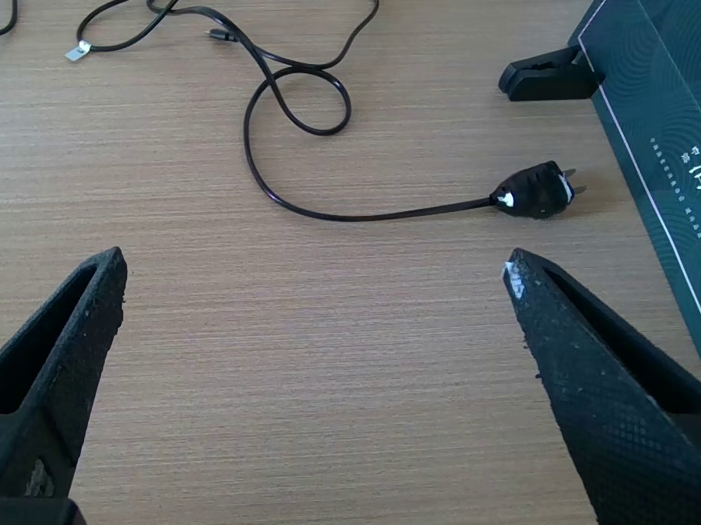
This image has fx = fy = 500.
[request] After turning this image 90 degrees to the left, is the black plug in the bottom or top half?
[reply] Top
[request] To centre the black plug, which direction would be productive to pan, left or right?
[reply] Right
